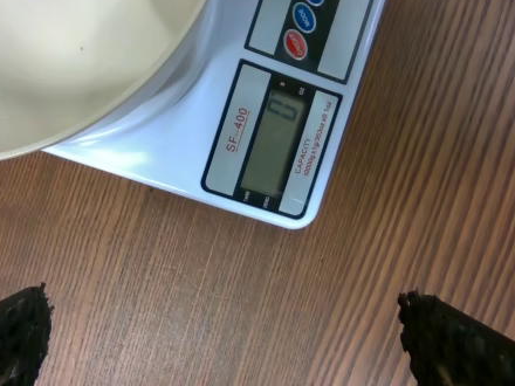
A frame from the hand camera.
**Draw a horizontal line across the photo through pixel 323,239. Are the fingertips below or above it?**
below

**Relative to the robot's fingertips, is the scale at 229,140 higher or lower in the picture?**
higher

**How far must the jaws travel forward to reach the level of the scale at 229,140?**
10.7 centimetres

